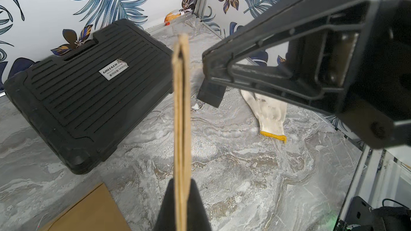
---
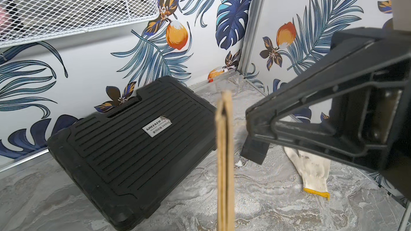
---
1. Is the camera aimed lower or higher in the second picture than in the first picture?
higher
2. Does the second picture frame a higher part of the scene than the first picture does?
yes
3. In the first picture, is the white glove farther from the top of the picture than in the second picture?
no
